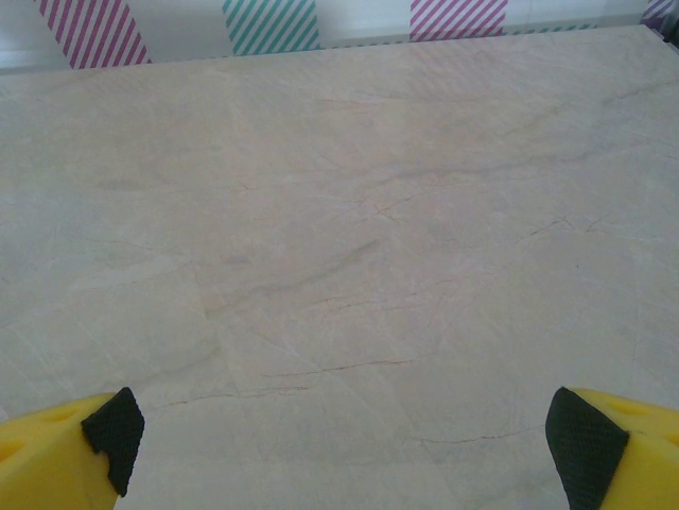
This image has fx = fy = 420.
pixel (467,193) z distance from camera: 24.2 centimetres
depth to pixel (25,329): 20.7 centimetres
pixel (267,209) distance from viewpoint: 24.9 centimetres
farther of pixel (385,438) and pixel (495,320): pixel (495,320)
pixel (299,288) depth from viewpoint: 20.9 centimetres
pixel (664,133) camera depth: 26.2 centimetres
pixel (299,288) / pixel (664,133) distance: 25.2 centimetres
